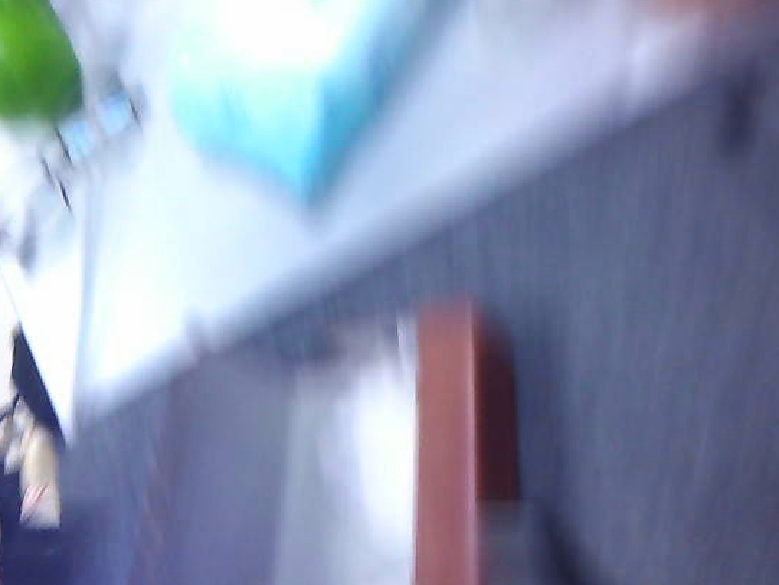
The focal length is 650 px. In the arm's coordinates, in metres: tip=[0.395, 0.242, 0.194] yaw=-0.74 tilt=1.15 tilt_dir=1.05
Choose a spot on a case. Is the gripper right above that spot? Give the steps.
Case: pixel (449, 457)
Going straight down, the gripper lands at: (490, 575)
Error right in the picture ≈ -0.008 m
Error up in the picture ≈ 0.029 m
Picture right, in the arm's axes = (cos(yaw), sin(yaw)) = (cos(-0.74), sin(-0.74)) = (0.738, -0.674)
Picture up, in the arm's axes = (-sin(yaw), cos(yaw)) = (0.674, 0.738)
Move = error right × picture right + error up × picture up = -0.008 × (0.738, -0.674) + 0.029 × (0.674, 0.738) = (0.014, 0.027) m
Target = tip + move = (0.395, 0.242) + (0.014, 0.027) = (0.409, 0.269) m
Length of the move = √(0.014² + 0.027²) = 0.030 m
Lined up (within 0.02 m)? 0.030 ≥ 0.02, so no
